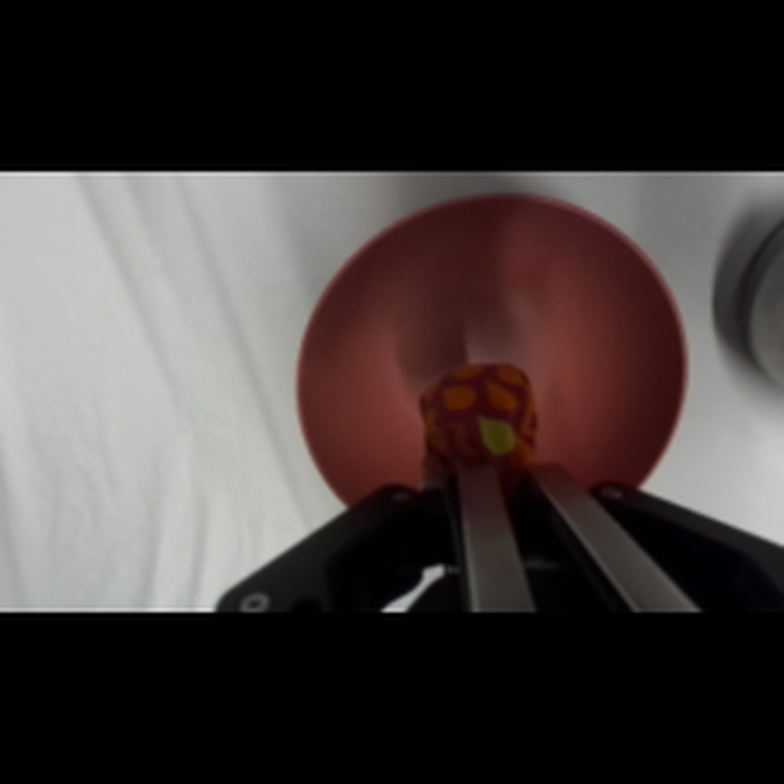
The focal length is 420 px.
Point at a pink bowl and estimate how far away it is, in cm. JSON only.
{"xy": [547, 288], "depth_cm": 22.1}
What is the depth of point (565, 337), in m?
0.233
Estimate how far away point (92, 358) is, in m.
0.257
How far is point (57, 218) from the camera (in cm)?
23.1
